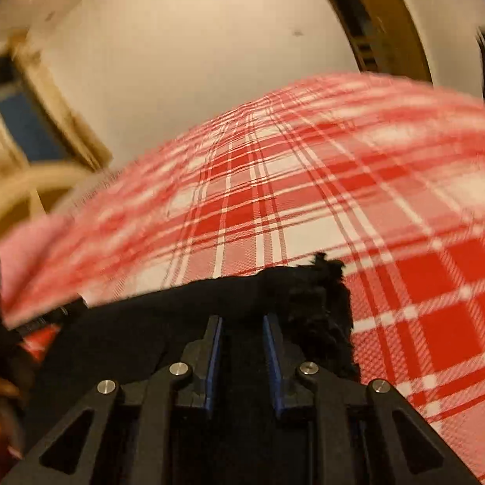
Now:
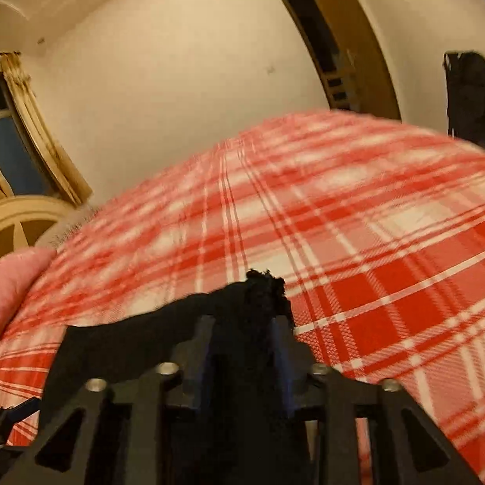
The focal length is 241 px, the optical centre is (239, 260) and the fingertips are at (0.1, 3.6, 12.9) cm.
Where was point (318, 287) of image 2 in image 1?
[380, 266]
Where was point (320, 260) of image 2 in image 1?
[378, 228]
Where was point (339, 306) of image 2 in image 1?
[408, 296]
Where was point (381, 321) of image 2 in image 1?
[460, 323]
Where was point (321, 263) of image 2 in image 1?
[381, 233]
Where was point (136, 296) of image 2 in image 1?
[145, 264]
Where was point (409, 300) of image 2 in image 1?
out of view
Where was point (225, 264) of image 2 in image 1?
[253, 228]
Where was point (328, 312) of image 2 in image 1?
[394, 304]
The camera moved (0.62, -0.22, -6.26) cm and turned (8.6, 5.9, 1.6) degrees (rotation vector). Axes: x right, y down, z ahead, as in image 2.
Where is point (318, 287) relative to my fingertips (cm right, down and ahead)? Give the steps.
Match in image 1: (380, 266)
Lens distortion: too large to triangulate
Depth: about 20.7 cm
Right of the camera: about 7.1 cm
Down from the camera: about 2.5 cm
From the fingertips = (right, down, depth) - fingertips = (7.1, 2.5, 20.7) - (0.1, 3.6, 12.9) = (7.0, -1.1, 7.8) cm
Would the fingertips close on that exact spot? no
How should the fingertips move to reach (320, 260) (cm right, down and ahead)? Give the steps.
Match in image 1: (378, 228)
Lens distortion: too large to triangulate
Depth: about 23.4 cm
Right of the camera: about 8.1 cm
Down from the camera: about 0.0 cm
From the fingertips = (right, down, depth) - fingertips = (8.1, 0.0, 23.4) - (0.1, 3.6, 12.9) = (8.0, -3.6, 10.5) cm
Would the fingertips close on that exact spot? no
